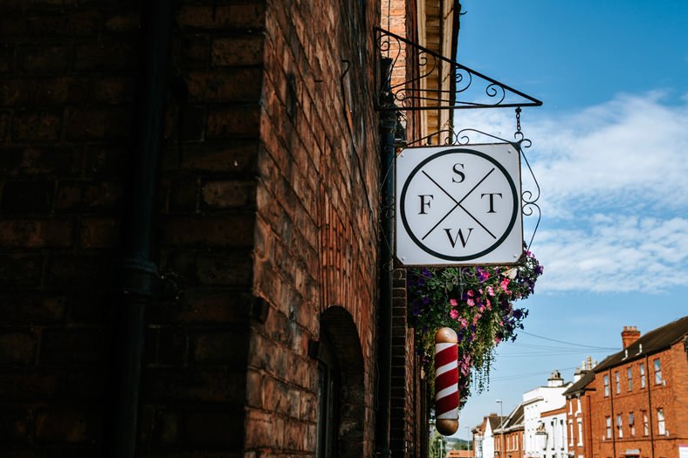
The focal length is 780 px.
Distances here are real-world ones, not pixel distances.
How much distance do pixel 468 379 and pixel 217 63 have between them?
11.9 m

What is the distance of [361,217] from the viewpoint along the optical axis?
15.8ft

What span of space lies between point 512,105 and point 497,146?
0.68 metres

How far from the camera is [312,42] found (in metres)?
3.12

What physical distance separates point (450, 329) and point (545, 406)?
2589 inches

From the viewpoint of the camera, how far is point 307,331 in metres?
2.87

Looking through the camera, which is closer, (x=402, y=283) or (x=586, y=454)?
(x=402, y=283)

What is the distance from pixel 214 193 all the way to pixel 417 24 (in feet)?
31.8

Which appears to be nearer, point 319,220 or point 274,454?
point 274,454

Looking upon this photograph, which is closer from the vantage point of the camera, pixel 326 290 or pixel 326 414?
pixel 326 290

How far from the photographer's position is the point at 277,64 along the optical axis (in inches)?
98.5

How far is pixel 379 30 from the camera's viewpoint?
565cm

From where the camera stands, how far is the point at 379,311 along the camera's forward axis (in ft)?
19.7

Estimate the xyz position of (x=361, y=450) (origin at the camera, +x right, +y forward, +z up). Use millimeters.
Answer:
(105, 4803, -1365)

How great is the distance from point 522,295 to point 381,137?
14.5 ft

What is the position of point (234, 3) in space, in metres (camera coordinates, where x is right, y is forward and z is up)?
(-0.33, 2.37, 0.68)

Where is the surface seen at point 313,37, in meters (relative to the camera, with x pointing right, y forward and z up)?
(-0.12, 3.14, 0.77)

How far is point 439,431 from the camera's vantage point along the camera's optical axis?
8.87 metres

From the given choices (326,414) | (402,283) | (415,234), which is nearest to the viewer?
(326,414)

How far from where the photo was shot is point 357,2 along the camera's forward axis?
486 centimetres

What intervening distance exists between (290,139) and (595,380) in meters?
55.3

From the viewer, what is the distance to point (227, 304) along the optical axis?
2129 mm

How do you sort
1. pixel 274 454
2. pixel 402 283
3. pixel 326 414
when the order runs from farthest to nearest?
pixel 402 283 → pixel 326 414 → pixel 274 454
